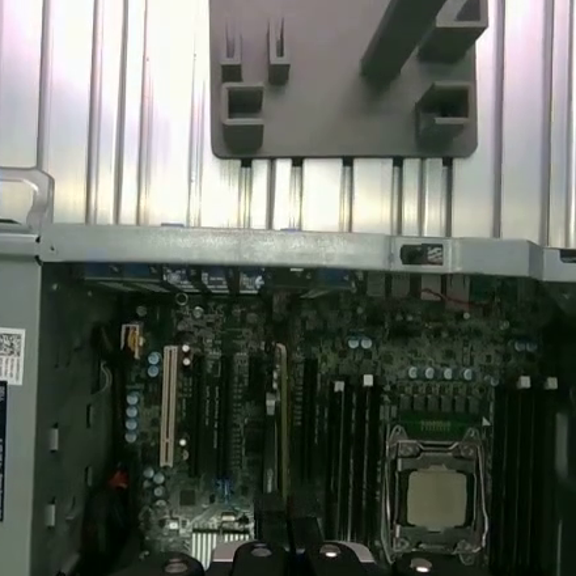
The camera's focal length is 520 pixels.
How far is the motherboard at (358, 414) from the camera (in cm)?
38.6
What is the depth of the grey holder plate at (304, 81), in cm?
40.5
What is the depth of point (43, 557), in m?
0.252
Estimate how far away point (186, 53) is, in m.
0.405
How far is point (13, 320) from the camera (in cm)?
23.4
